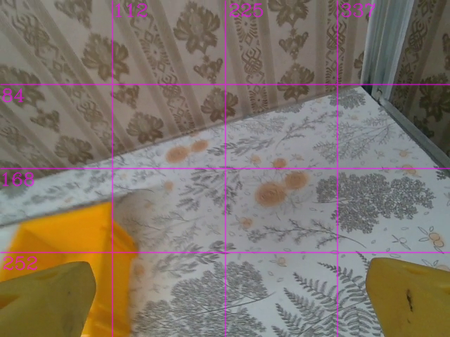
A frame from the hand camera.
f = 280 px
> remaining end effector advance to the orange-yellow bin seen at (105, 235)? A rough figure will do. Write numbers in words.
Seven inches.
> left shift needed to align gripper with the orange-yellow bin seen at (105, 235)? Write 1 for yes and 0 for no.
1
